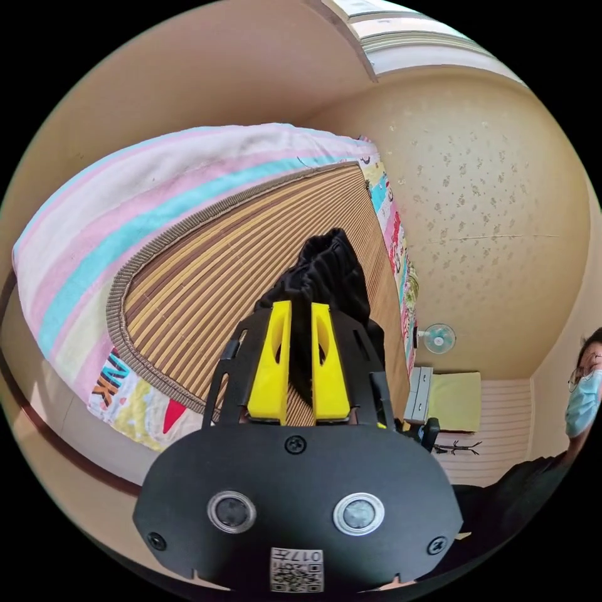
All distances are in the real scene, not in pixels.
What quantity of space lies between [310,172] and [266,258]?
222 mm

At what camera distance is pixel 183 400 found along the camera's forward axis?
0.441 feet

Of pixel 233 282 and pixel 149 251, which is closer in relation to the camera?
pixel 149 251

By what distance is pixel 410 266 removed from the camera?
145.2cm

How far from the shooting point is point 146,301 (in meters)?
0.114

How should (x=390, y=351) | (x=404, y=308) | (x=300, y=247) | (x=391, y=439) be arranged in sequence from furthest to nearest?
(x=404, y=308) > (x=390, y=351) > (x=300, y=247) > (x=391, y=439)

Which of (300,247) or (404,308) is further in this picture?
(404,308)

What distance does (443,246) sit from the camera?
1227 mm

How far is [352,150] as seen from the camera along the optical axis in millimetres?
533

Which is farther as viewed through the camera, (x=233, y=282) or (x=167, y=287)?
(x=233, y=282)

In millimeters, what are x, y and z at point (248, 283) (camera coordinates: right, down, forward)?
(-65, -28, 201)

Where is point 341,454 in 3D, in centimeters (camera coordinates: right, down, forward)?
(1.2, 4.6, 4.3)

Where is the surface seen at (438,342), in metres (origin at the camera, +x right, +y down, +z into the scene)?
(1.491, 0.389, 1.602)

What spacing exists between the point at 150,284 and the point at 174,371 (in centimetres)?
8.1

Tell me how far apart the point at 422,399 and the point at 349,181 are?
291.1cm

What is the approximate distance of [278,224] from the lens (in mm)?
239

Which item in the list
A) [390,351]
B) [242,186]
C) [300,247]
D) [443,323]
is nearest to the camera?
[242,186]

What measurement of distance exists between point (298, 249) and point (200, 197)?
0.546ft

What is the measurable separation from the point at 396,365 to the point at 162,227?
46.53 inches

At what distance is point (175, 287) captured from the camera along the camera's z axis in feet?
0.445

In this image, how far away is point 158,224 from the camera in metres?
0.116

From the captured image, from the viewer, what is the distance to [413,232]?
51.41 inches

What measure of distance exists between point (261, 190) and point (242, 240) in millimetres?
80
